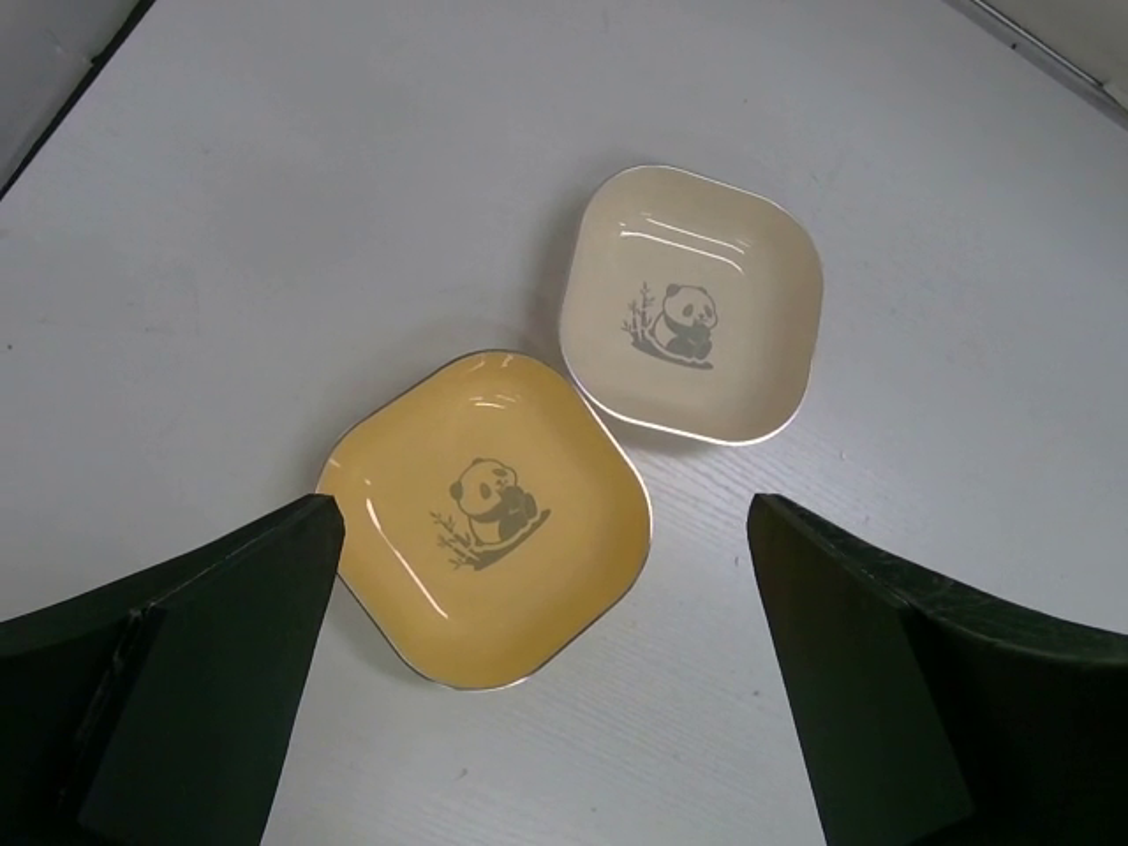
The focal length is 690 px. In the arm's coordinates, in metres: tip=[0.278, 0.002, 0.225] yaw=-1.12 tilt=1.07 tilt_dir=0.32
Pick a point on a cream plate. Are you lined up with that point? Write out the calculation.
Cream plate: at (695, 282)
Where the gripper would land if lowered straight down: (466, 532)
Gap right in the image ≈ 0.127 m
Gap up in the image ≈ 0.142 m
Image right, in the arm's axes = (cos(yaw), sin(yaw)) = (cos(-1.12), sin(-1.12)) = (0.436, -0.900)
Image up, in the arm's axes = (-sin(yaw), cos(yaw)) = (0.900, 0.436)
Move = gap right × image right + gap up × image up = 0.127 × (0.436, -0.900) + 0.142 × (0.900, 0.436) = (0.183, -0.052) m
Goal = tip + move = (0.278, 0.002) + (0.183, -0.052) = (0.461, -0.050) m
Distance to move = √(0.183² + (-0.052)²) = 0.190 m
Lined up (within 0.02 m)? 0.190 ≥ 0.02, so no
